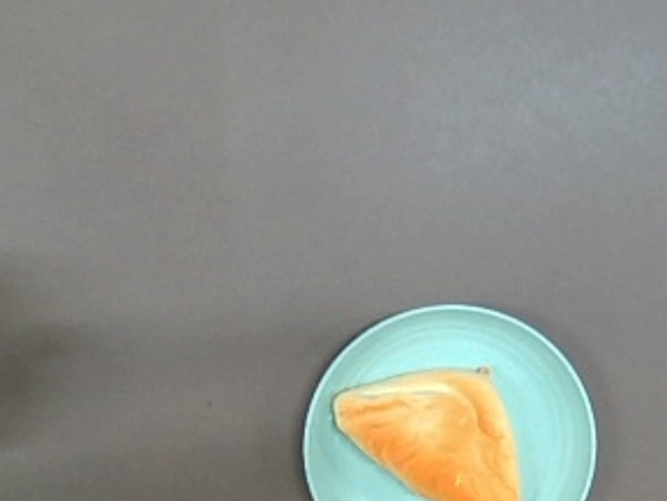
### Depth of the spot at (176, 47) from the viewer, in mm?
612

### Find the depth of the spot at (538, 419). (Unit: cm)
59.4

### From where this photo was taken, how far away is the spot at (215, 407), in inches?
24.5

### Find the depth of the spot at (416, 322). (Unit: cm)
60.3

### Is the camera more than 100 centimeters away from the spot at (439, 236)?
no

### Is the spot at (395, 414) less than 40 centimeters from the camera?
no

